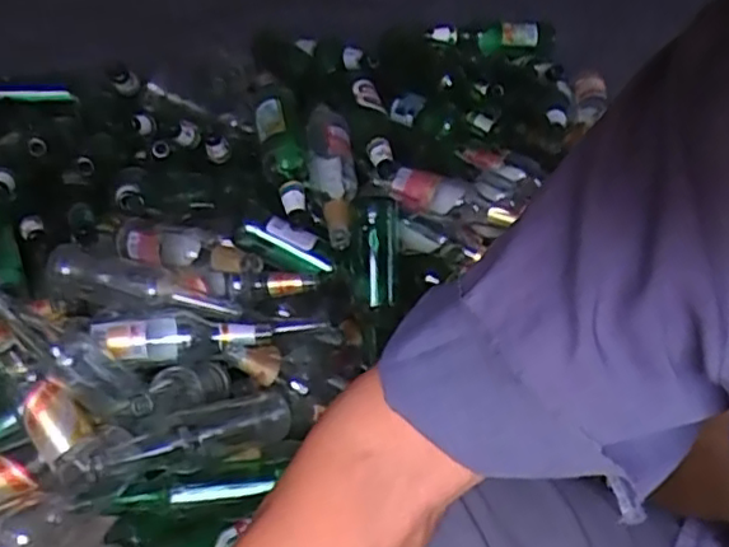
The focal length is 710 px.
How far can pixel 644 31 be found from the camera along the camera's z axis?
4.849 ft

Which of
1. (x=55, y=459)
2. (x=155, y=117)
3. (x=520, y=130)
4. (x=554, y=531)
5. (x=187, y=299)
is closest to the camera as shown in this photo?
(x=554, y=531)

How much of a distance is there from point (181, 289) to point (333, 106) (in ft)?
1.406

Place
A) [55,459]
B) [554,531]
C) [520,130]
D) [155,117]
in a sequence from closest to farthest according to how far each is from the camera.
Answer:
[554,531] → [55,459] → [155,117] → [520,130]

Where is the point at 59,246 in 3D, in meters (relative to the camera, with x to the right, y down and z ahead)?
(-0.401, -0.036, 0.922)

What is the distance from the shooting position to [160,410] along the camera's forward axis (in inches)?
31.12

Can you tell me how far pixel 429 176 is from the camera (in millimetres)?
1079

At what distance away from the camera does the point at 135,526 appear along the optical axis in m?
0.809

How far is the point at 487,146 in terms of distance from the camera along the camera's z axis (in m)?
1.246

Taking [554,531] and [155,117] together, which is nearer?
[554,531]

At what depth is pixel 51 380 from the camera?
2.784 ft

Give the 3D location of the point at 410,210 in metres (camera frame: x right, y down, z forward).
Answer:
(0.067, -0.093, 1.054)

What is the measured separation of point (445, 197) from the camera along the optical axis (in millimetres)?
1102

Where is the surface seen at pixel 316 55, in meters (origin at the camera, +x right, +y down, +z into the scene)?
(-0.086, -0.388, 1.264)

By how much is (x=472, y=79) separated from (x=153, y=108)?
53.3 centimetres

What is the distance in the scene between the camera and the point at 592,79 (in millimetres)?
1455

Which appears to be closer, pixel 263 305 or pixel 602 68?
pixel 263 305

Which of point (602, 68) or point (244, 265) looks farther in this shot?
point (602, 68)

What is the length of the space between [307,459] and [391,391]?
4.9cm

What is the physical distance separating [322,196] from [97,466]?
1.608 feet

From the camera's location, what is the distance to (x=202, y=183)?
1.082 meters

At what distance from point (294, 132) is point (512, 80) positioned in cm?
45.1

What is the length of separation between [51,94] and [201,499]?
824 mm
